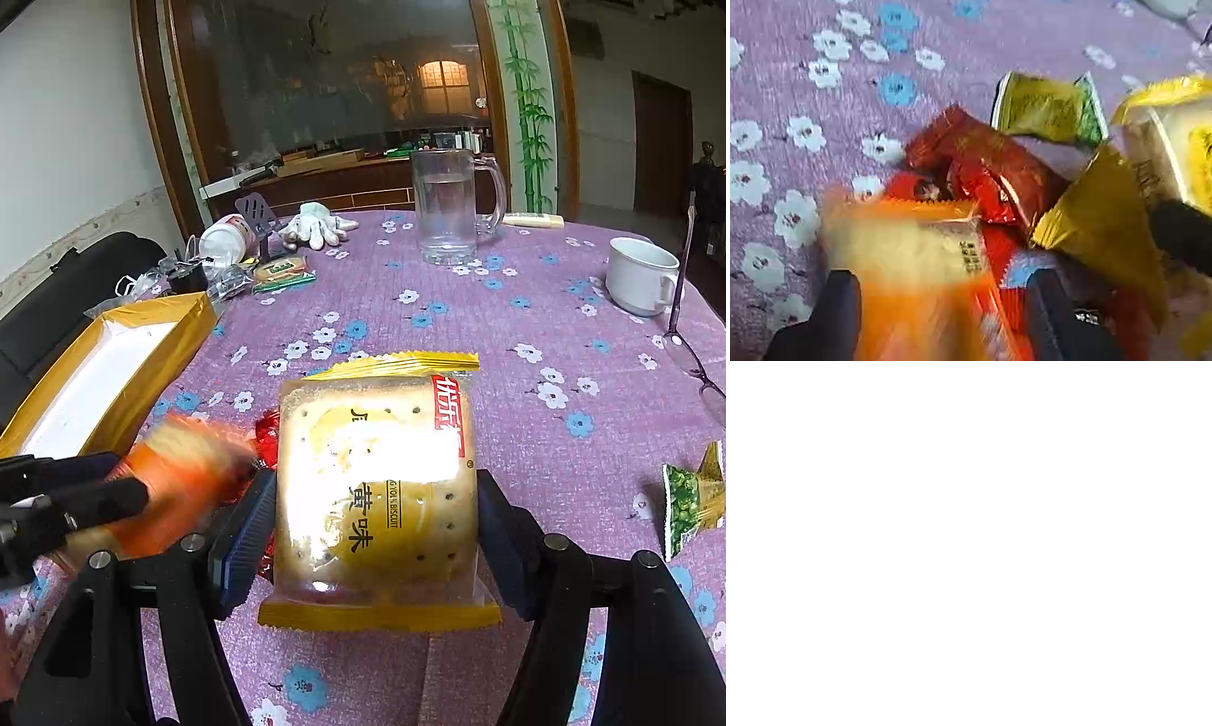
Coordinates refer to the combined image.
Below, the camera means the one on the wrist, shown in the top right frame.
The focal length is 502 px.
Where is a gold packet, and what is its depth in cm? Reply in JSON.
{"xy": [1097, 221], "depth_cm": 21.7}
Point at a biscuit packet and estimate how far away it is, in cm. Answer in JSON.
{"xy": [1196, 148], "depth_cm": 17.1}
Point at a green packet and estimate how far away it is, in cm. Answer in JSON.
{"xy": [1049, 107], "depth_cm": 27.6}
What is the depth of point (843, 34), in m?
0.292
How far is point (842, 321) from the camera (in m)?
0.097
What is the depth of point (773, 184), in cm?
20.8
